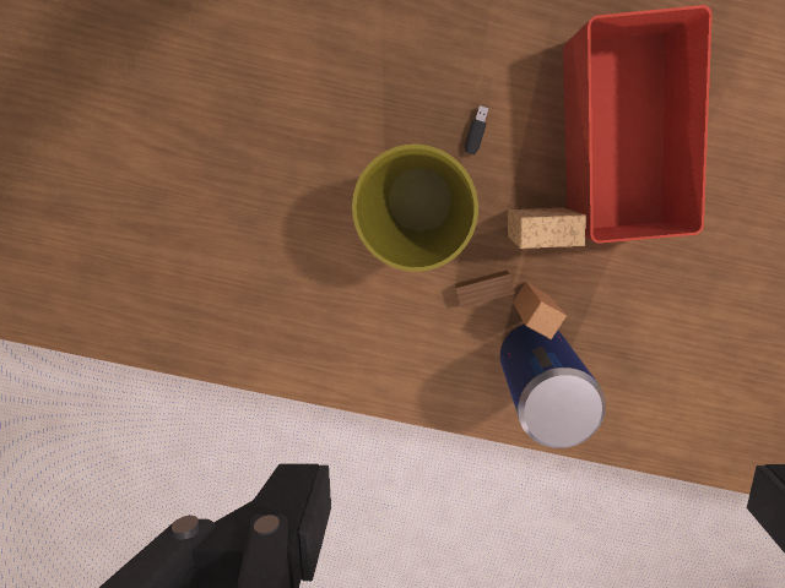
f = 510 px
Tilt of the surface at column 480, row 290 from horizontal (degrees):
0°
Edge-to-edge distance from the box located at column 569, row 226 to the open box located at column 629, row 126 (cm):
0.4 centimetres
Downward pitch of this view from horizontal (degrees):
75°
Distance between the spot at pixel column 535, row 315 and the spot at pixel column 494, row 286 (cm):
6.3 centimetres
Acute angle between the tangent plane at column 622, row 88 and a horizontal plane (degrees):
0°
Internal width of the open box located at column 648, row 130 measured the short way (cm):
8.3 centimetres
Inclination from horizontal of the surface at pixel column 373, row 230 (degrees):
83°
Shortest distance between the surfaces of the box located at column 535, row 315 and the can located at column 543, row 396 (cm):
0.7 centimetres
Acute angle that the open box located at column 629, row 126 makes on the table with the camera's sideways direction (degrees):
84°
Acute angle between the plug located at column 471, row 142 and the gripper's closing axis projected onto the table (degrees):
74°
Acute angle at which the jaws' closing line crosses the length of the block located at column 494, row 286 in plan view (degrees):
16°
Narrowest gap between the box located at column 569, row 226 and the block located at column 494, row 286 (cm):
3.2 centimetres
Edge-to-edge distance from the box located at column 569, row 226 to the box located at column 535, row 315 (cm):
4.4 centimetres
